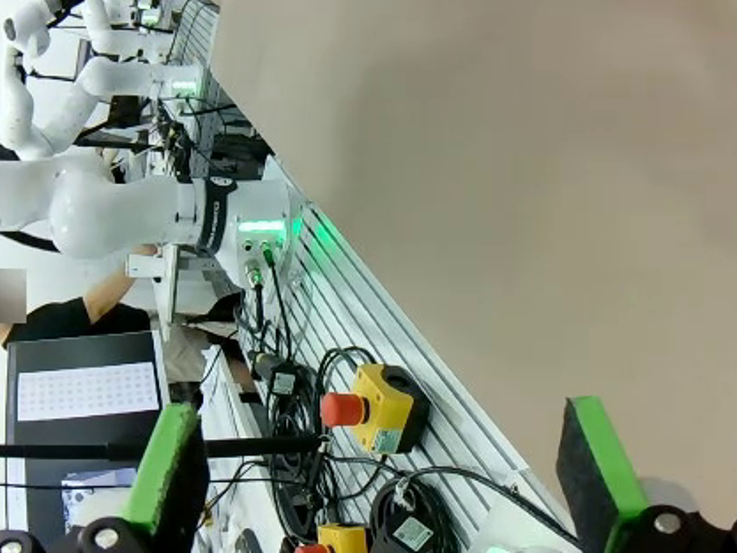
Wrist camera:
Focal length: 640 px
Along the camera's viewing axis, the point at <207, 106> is 199.9 centimeters out.
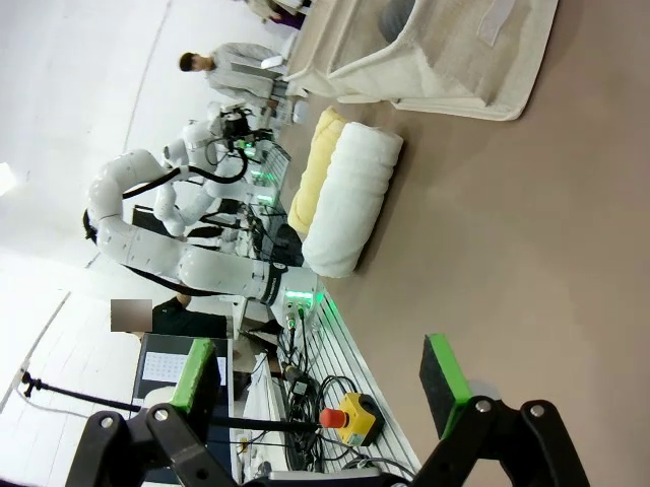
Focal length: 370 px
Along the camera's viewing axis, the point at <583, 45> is 21.5 centimeters out.
